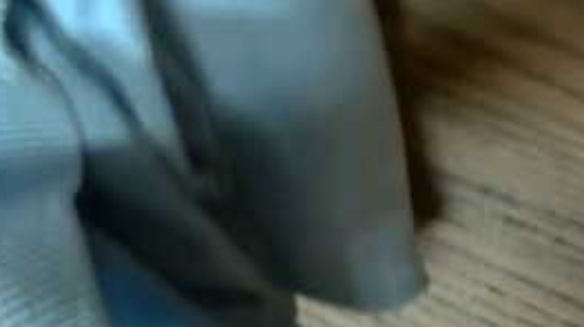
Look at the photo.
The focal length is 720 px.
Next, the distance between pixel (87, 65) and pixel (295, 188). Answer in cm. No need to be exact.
~4 cm
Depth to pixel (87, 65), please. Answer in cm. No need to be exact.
~10 cm
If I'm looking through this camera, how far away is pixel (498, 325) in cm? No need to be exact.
~14 cm
